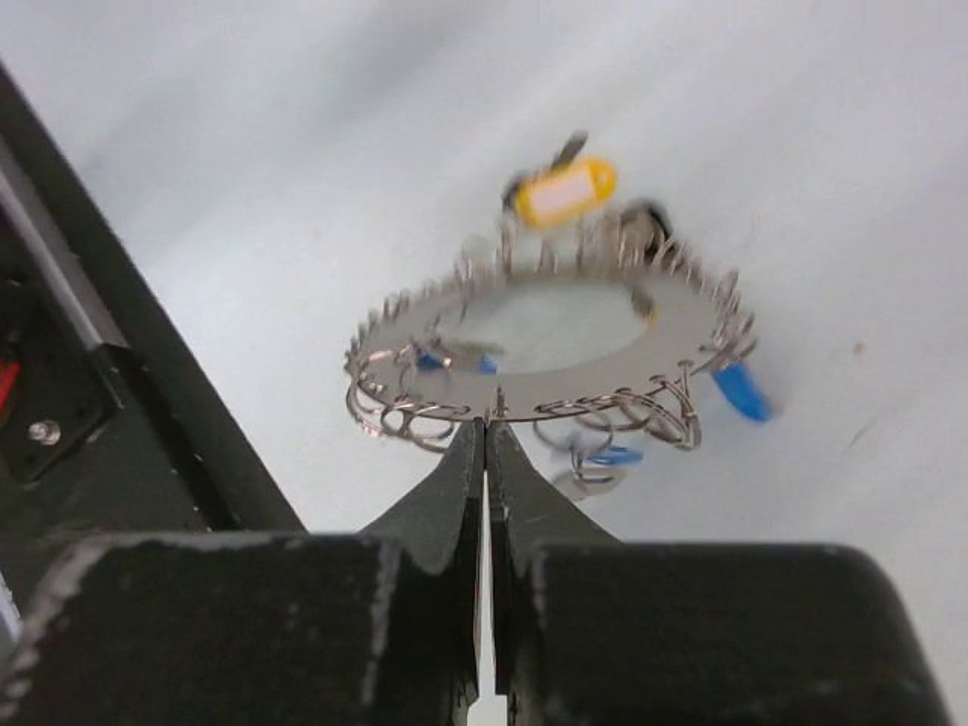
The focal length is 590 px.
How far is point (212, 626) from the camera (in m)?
0.03
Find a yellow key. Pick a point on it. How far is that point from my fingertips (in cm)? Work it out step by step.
Where the fingertips would meet: at (486, 433), depth: about 14.9 cm
Yellow key: at (555, 197), depth: about 29.1 cm
Forward = object depth - fingertip depth = 29.1 - 14.9 = 14.2 cm
Right of the fingertips: about 3.3 cm
Down from the fingertips: about -10.0 cm
Distance = sqrt(forward^2 + right^2 + down^2) = sqrt(14.2^2 + 3.3^2 + (-10.0)^2) = 17.7 cm
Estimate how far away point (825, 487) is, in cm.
24.6
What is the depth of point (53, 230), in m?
0.37
